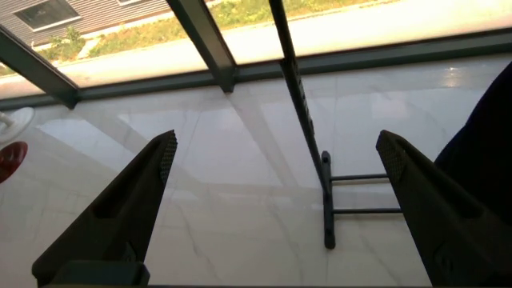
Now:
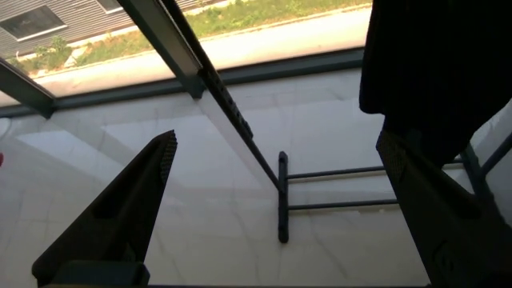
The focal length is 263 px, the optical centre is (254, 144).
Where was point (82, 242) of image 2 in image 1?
on the gripper
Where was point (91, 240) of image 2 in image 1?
on the gripper
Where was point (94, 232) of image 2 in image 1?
on the gripper
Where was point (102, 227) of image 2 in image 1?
on the gripper
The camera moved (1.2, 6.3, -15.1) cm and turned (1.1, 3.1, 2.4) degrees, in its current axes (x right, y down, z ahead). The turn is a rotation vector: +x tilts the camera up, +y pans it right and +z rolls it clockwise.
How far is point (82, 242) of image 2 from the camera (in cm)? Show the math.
Match in image 1: it moves with the camera, so can't triangulate
Depth by eye ~ 11.9 cm
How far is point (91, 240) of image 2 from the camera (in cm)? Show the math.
Match in image 1: it moves with the camera, so can't triangulate
Depth by eye ~ 12.0 cm
